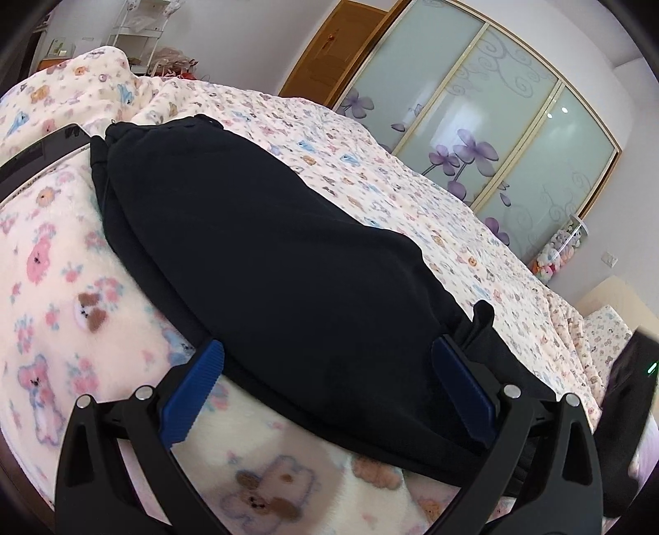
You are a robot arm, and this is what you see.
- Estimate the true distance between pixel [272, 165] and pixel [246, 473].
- 28.1 centimetres
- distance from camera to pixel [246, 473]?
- 7.6 centimetres
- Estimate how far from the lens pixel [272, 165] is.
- 26.7 centimetres
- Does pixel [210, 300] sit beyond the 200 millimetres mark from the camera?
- no
